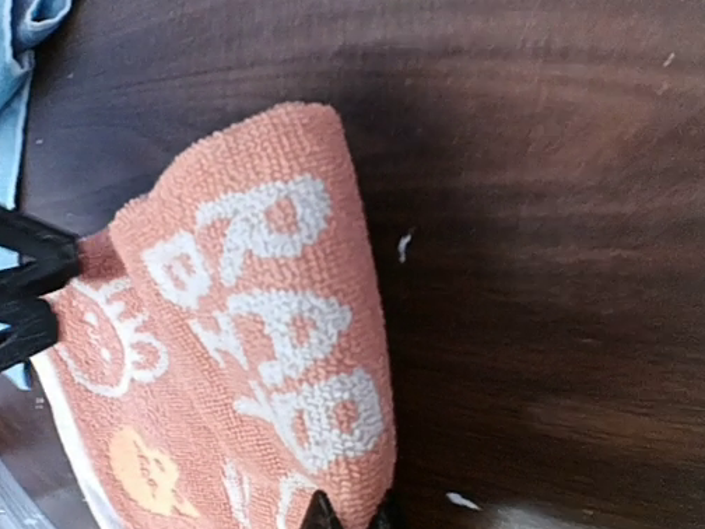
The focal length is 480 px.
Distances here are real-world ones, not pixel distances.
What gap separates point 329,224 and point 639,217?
2.53 inches

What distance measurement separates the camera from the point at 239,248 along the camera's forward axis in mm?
82

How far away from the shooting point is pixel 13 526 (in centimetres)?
36.4

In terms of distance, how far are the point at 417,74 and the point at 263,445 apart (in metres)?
0.094

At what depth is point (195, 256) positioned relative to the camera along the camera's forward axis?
8.9 cm

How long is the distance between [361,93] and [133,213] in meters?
0.064

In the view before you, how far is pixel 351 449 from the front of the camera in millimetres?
76

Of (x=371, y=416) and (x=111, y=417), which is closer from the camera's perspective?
(x=371, y=416)

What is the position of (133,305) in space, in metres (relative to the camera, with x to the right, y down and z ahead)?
(-0.069, 0.013, 0.138)

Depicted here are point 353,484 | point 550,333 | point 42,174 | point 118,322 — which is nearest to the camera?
point 353,484

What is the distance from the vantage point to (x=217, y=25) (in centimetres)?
14.1

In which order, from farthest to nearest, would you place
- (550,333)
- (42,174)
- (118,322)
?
(42,174)
(118,322)
(550,333)

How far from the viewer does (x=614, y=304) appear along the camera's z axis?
0.091m

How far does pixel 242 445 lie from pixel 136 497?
4.12 inches

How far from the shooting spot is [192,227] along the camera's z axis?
8.8 centimetres

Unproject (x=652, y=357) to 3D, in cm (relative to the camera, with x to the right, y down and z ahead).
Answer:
(6.4, 2.0, 8.7)

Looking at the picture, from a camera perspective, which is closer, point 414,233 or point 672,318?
point 672,318

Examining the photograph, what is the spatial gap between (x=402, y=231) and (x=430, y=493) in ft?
0.231

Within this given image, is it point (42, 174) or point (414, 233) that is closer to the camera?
point (414, 233)

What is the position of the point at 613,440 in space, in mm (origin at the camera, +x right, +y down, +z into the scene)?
(59, 40, 92)

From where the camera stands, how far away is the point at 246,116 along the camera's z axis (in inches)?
5.41

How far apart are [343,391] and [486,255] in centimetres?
4.8

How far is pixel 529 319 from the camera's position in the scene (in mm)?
101
